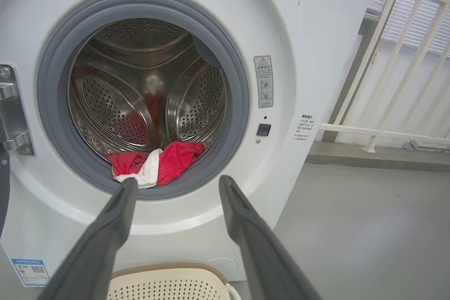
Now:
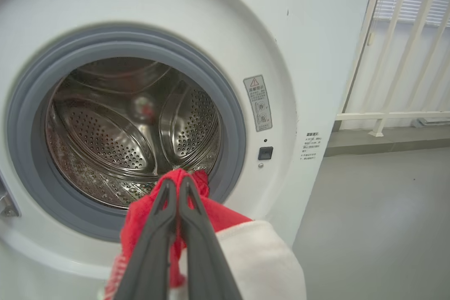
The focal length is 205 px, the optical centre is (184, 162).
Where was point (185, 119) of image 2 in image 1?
[191, 104]
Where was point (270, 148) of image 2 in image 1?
[268, 126]
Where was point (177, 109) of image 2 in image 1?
[185, 92]
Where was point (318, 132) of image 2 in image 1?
[312, 116]
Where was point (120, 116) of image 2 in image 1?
[131, 90]
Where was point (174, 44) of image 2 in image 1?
[199, 15]
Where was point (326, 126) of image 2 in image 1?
[319, 110]
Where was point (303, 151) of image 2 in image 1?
[297, 131]
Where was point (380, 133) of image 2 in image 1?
[372, 149]
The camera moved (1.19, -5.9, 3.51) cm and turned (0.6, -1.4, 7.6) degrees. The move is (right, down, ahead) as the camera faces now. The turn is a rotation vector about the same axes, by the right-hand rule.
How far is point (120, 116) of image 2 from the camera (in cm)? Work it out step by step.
In image 1: (131, 90)
Lens distortion: small
Without the rotation = (131, 90) rotated by (-0.6, 1.4, -7.6) degrees = (128, 100)
Shift in y = 100 - 116 = -16 px
Pixels from centre = 100 - 162 = -62 px
Depth = (focal length * move down - pixels from centre * move ahead) / shift = (205 * (-5.9) - (-62) * 3.51) / (-16) = (-1209.5 - (-217.62)) / (-16) = -991.88 / (-16) = 62.0 cm
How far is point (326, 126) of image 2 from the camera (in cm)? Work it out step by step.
In image 1: (319, 110)
Lens distortion: small
Without the rotation = (319, 110) rotated by (-0.6, 1.4, -7.6) degrees = (318, 94)
Shift in y = 94 - 126 = -32 px
Pixels from centre = 94 - 162 = -68 px
Depth = (focal length * move down - pixels from centre * move ahead) / shift = (205 * (-5.9) - (-68) * 3.51) / (-32) = (-1209.5 - (-238.68)) / (-32) = -970.82 / (-32) = 30.3 cm
